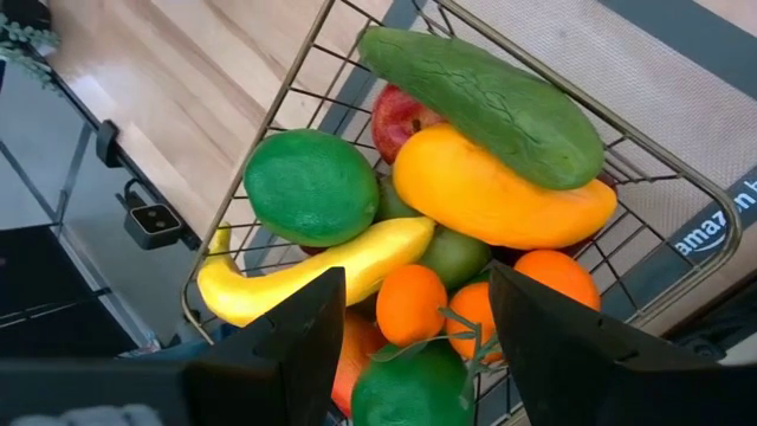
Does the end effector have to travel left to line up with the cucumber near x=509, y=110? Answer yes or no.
No.

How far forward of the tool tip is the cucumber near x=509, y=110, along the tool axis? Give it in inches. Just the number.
2.8

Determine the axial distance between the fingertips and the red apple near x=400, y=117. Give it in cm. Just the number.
16.0

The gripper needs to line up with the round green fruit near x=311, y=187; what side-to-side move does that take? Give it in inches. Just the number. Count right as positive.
-1.9

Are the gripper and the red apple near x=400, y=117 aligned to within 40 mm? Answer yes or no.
Yes.

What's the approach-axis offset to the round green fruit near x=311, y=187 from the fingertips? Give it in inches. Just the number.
4.1

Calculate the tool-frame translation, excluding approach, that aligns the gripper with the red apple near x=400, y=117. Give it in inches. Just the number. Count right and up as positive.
(0.1, 1.1)

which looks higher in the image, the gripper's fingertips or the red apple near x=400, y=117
The red apple near x=400, y=117.

